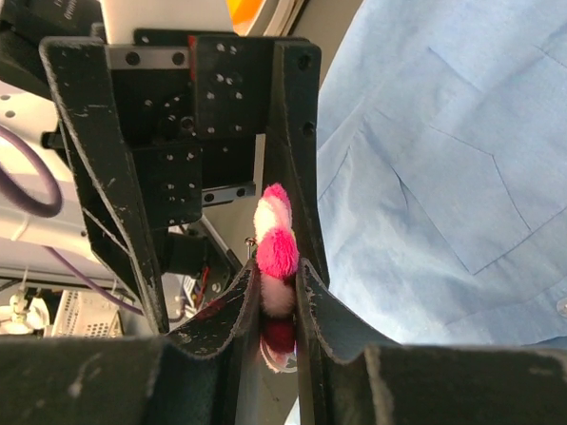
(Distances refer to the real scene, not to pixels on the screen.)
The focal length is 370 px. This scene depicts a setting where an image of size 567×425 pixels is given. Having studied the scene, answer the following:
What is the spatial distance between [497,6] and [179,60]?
0.819ft

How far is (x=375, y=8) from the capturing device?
1.180 ft

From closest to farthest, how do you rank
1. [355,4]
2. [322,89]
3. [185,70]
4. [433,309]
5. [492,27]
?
[185,70] < [433,309] < [492,27] < [322,89] < [355,4]

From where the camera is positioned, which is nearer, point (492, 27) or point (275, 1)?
point (492, 27)

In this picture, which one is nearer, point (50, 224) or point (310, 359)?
point (310, 359)

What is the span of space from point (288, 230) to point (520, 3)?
26.6 cm

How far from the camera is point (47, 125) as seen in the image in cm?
28.4

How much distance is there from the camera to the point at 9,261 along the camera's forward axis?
0.739 meters

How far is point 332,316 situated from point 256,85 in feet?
0.443

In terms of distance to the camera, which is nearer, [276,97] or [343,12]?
[276,97]

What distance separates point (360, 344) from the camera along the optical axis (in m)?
0.070

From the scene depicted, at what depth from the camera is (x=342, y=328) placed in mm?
81

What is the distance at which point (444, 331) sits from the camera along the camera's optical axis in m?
0.231

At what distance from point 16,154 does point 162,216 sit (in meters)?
0.173

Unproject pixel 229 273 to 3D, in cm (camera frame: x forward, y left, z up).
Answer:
(51.4, 7.4, -8.4)

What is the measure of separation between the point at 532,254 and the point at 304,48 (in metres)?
0.181

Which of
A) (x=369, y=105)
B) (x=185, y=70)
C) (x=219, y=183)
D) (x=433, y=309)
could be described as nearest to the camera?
(x=185, y=70)

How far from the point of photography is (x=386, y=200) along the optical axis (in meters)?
0.314

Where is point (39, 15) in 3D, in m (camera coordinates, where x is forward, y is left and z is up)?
(0.197, 0.128, 0.104)

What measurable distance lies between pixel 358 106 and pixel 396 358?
1.132 ft

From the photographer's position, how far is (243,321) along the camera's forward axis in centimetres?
8.6

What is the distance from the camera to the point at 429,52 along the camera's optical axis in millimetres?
316

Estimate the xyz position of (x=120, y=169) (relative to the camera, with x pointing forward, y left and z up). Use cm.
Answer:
(15.2, 6.6, 1.7)
